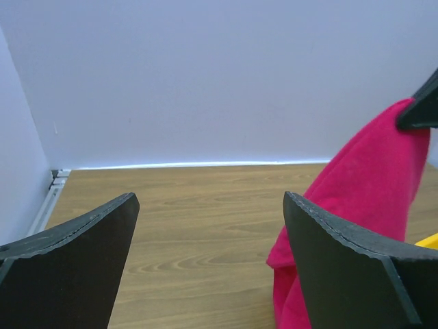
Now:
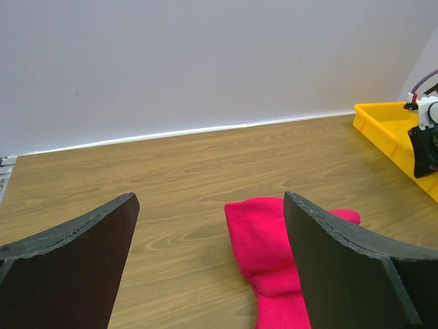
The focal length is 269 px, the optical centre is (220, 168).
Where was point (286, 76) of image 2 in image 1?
[318, 120]
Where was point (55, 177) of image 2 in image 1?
[100, 192]
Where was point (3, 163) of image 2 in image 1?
[58, 175]
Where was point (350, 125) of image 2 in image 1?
hidden
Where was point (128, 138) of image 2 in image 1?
[166, 163]
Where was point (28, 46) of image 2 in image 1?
[98, 80]
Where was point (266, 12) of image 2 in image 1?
[303, 63]
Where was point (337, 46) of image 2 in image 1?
[369, 97]
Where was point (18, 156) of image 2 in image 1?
[72, 170]
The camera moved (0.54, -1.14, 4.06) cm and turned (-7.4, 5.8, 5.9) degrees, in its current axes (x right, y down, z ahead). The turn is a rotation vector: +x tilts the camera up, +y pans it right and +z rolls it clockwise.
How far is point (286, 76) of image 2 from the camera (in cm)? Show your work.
Match in image 1: (318, 120)
Lens distortion: small
With the camera's turn undone = (318, 120) rotated by (7.4, -5.8, -5.9) degrees = (284, 77)
Shift in x = 284 - 286 = -2 px, too small to triangulate
Depth by eye ≈ 71.5 cm
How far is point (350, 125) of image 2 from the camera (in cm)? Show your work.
Match in image 1: hidden, so can't triangulate
Depth by eye ≈ 79.9 cm
